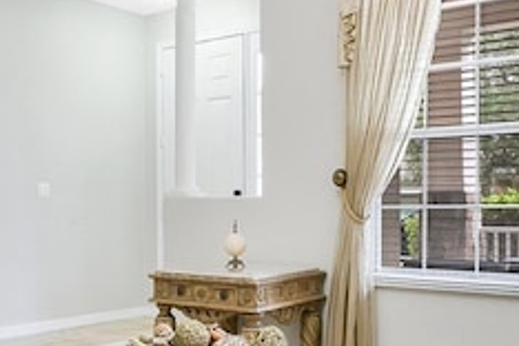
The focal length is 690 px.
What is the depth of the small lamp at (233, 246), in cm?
379.5
